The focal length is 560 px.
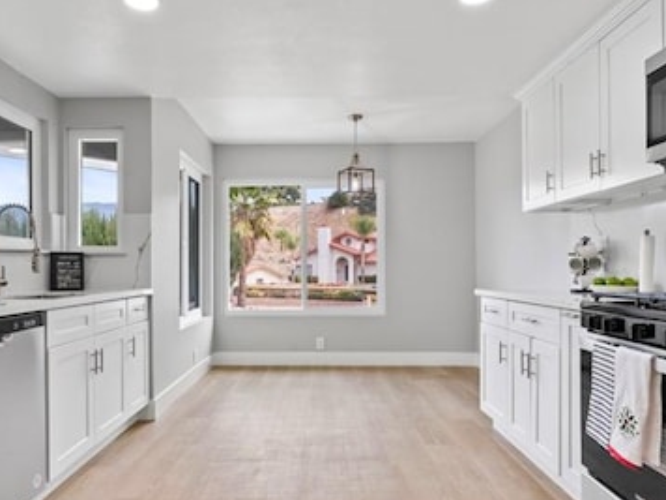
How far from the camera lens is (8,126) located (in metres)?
3.62

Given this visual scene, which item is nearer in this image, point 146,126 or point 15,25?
point 15,25

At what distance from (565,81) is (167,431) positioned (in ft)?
10.9

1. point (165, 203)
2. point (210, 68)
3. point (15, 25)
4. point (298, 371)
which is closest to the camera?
point (15, 25)

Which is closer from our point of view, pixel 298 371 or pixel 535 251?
pixel 535 251

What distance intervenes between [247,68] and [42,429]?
2420 mm

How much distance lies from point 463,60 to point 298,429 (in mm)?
2612

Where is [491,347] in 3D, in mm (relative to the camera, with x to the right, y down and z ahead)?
(1024, 638, 3694)

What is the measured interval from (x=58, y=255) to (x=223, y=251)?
2449 millimetres

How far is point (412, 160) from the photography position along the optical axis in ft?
21.1

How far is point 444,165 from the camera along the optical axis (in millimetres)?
6425

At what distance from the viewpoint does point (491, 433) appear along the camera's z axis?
3750 millimetres

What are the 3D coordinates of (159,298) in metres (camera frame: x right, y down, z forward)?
(-1.33, 0.38, 4.27)

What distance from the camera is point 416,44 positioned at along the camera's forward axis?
331 centimetres

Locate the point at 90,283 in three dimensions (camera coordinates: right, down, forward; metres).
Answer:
(-1.82, 0.26, 4.16)

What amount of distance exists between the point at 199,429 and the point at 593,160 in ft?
9.62

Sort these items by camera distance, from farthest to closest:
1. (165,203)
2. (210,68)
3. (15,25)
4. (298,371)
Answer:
(298,371)
(165,203)
(210,68)
(15,25)

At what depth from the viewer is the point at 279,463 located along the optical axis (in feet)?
10.3

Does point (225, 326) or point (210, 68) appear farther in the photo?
point (225, 326)

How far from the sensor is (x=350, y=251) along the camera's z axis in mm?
6451

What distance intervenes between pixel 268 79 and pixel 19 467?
2745mm

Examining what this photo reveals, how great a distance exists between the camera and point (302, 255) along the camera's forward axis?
21.1ft

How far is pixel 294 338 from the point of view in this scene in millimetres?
6331
